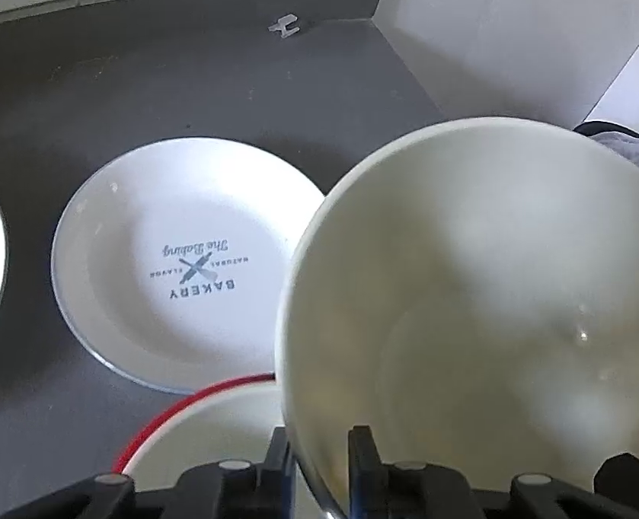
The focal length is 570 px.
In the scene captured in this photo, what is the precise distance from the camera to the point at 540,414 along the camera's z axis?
18.3 cm

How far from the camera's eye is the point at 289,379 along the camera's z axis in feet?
0.42

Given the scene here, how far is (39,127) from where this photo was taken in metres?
0.38

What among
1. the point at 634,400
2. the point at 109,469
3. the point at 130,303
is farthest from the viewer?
the point at 130,303

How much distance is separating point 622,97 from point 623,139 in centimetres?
19.8

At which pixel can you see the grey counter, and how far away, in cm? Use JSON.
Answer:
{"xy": [148, 103], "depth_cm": 41.4}

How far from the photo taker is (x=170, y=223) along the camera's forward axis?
13.78 inches

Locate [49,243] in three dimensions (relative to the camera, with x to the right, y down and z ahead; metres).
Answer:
(-0.171, -0.012, 0.331)

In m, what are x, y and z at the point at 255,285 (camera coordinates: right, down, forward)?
(-0.039, 0.016, 0.340)

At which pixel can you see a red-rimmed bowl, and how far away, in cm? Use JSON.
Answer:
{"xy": [207, 428], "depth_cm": 20.0}

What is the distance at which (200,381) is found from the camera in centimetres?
28.8

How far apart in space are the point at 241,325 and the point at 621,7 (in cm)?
73.9

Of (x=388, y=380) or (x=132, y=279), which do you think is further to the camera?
(x=132, y=279)

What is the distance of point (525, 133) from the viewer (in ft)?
0.55

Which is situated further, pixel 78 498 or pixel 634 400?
pixel 634 400

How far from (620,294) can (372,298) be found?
0.09m

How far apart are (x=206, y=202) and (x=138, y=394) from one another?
5.23 inches

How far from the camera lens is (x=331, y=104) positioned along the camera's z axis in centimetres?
45.6

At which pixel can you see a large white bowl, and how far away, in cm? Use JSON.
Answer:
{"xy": [512, 313], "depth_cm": 19.1}

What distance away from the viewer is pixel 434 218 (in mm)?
177
